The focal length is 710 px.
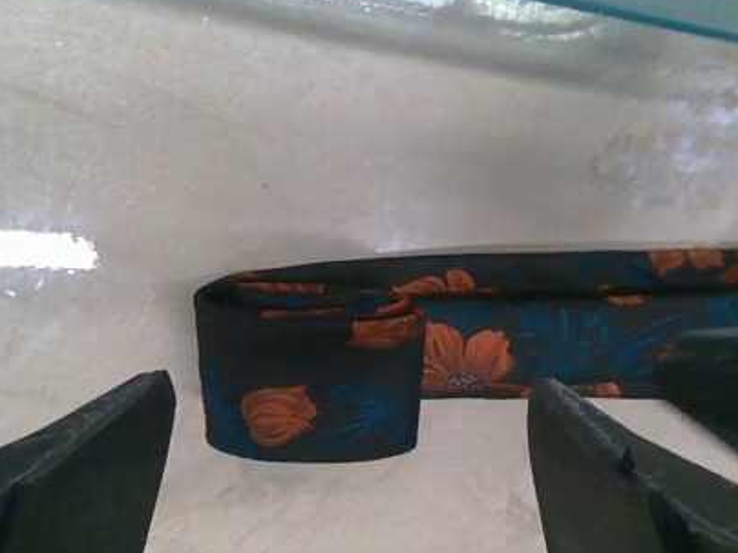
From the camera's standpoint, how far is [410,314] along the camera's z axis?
20.2 centimetres

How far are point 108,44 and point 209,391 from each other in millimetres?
101

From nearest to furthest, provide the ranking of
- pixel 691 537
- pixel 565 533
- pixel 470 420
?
pixel 691 537, pixel 565 533, pixel 470 420

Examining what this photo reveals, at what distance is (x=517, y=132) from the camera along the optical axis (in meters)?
0.23

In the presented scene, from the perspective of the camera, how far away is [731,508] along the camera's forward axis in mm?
79

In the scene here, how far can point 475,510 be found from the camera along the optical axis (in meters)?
0.27

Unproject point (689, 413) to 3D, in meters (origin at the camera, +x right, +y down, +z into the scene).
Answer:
(0.067, 0.029, 0.147)

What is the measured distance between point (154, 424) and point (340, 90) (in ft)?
0.40

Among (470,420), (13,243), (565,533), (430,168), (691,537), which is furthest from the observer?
(470,420)

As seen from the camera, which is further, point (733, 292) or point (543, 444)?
point (733, 292)

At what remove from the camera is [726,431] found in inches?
5.66

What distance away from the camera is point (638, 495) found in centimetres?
8.5

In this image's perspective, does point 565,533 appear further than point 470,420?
No

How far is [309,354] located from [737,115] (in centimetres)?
17.6

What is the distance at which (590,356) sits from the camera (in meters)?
0.25

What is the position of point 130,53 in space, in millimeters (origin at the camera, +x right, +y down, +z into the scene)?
(-67, -63, 201)

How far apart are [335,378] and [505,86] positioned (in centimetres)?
10.9

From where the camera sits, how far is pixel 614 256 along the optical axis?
25.1cm

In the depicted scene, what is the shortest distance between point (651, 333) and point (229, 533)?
165mm

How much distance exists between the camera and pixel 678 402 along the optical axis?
148 mm

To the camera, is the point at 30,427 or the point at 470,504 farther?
the point at 470,504

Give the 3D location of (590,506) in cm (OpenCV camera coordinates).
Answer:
(3.2, 3.3, 10.2)

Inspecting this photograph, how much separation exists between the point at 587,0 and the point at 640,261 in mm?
128
